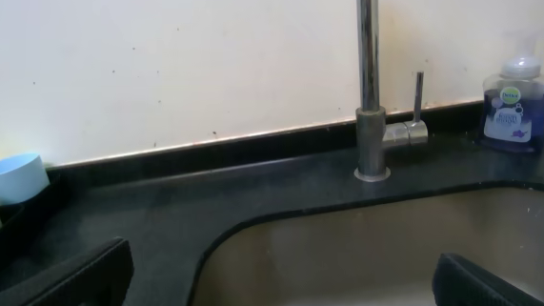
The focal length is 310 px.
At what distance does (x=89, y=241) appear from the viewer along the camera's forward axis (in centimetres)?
40.8

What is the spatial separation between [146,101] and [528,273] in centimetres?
57.7

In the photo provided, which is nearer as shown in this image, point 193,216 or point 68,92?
point 193,216

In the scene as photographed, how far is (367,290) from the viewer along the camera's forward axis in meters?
0.435

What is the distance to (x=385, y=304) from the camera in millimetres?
433

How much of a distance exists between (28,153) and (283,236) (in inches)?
16.96

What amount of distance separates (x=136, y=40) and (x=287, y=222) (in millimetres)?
332

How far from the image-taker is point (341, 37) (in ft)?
1.490

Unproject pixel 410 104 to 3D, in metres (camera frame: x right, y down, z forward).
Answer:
(0.228, -0.080, 0.506)

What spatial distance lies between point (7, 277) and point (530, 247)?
630 mm

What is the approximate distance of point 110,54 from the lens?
0.458 metres

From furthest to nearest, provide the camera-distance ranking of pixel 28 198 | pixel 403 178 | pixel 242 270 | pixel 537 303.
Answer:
pixel 28 198
pixel 403 178
pixel 242 270
pixel 537 303

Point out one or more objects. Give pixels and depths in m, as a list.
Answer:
- faucet [366, 73]: 0.374 m
- soap bottle [517, 107]: 0.425 m

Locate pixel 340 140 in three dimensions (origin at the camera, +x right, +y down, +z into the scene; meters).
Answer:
(0.112, -0.020, 0.505)

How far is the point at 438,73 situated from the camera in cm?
48.8

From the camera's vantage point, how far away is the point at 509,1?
449 millimetres

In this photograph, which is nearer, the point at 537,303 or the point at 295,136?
the point at 537,303

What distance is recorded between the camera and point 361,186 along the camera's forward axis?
41.5 cm
